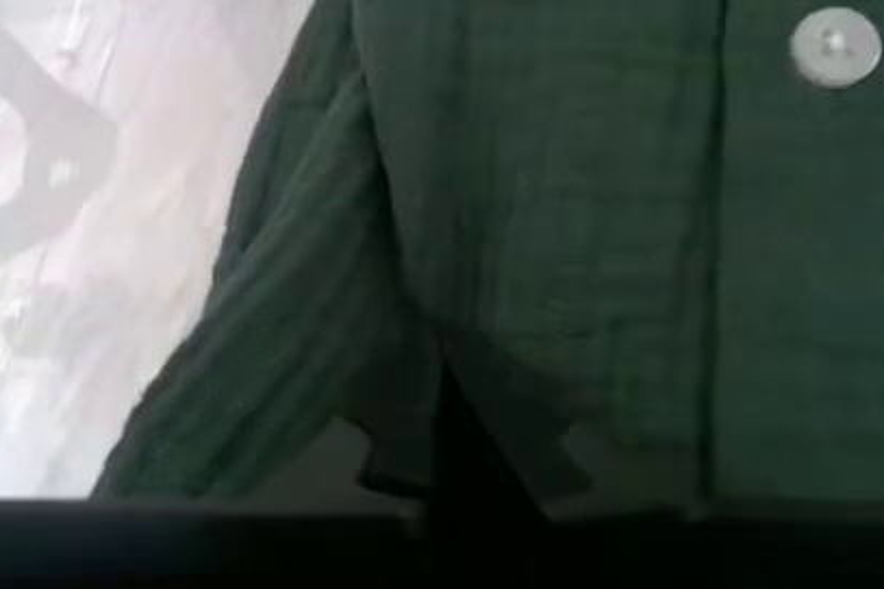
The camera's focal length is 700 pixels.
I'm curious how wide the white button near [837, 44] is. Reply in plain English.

The real width of the white button near [837, 44] is roughly 0.5in.

